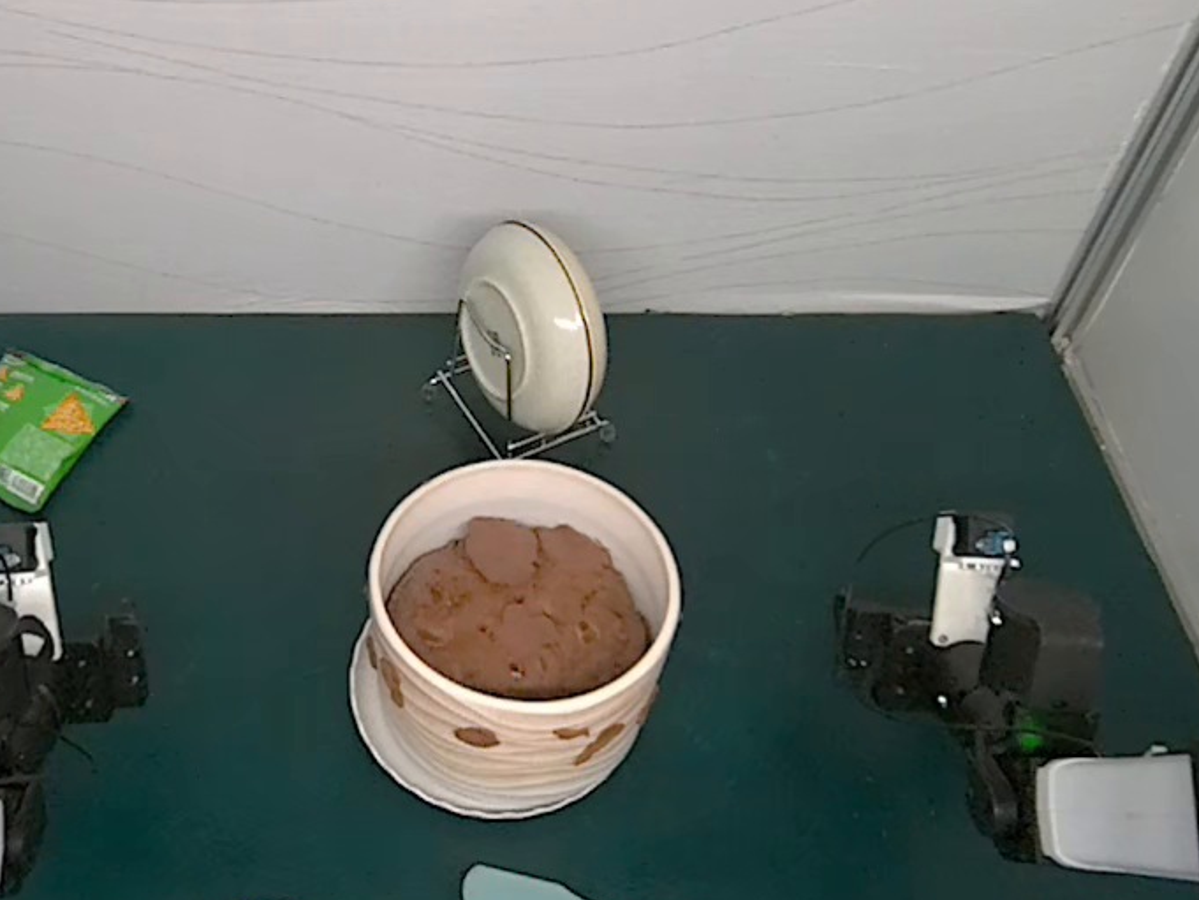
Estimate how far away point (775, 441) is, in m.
1.153
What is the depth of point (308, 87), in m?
1.105
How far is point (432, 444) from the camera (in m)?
1.167
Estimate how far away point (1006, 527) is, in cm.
84.2
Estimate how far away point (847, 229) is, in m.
1.188
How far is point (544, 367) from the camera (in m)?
1.015
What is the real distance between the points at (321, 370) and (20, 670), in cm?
48.8
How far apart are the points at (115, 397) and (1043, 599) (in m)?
0.770
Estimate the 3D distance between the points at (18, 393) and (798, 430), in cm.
69.7
